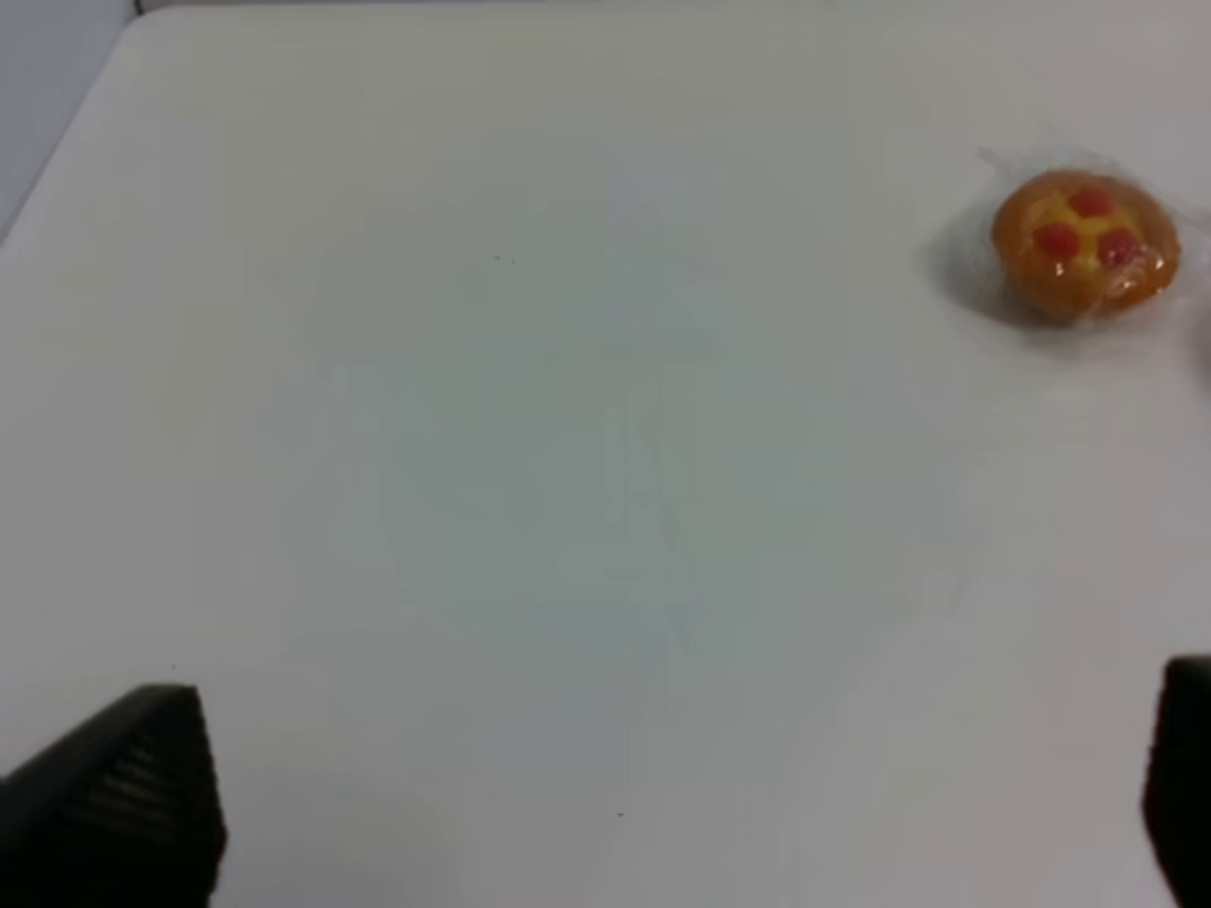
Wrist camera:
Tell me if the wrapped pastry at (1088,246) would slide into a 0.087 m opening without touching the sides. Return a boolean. True
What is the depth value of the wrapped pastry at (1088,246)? About 0.435 m
